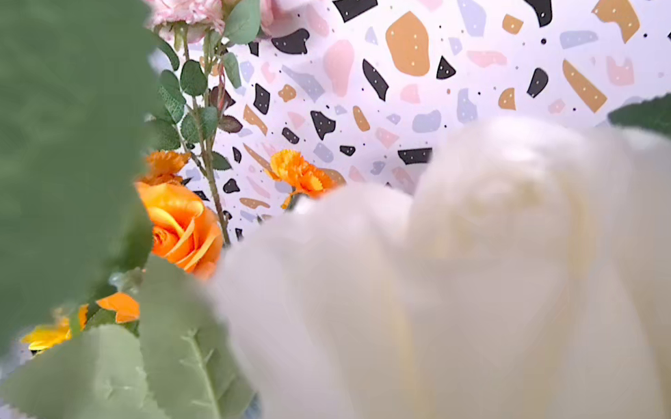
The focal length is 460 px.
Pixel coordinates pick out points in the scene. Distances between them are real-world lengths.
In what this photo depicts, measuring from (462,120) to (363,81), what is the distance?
12.7 centimetres

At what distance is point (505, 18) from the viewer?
16.19 inches

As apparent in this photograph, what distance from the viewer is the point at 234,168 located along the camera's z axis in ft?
2.659

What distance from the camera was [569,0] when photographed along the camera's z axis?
0.369 metres

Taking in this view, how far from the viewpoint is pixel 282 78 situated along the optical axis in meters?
0.622

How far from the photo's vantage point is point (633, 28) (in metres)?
0.351

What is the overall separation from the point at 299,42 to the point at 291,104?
0.297ft

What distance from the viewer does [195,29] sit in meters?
0.484

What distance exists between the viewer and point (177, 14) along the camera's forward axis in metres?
0.465

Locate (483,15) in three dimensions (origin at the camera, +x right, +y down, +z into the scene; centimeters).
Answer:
(14.5, -17.5, 42.2)

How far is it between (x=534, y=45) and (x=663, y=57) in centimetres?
11.3

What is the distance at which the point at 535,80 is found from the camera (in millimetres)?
429

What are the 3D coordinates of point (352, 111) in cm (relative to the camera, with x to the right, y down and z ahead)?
(2.7, -11.7, 58.9)
